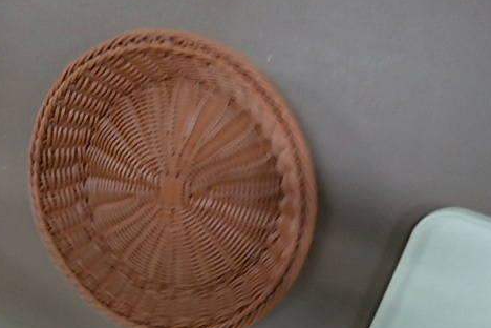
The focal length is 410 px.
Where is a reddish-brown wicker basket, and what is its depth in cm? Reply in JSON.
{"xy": [172, 183], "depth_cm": 41.3}
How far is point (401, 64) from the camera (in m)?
0.349
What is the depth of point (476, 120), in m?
0.342
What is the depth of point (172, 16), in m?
0.393
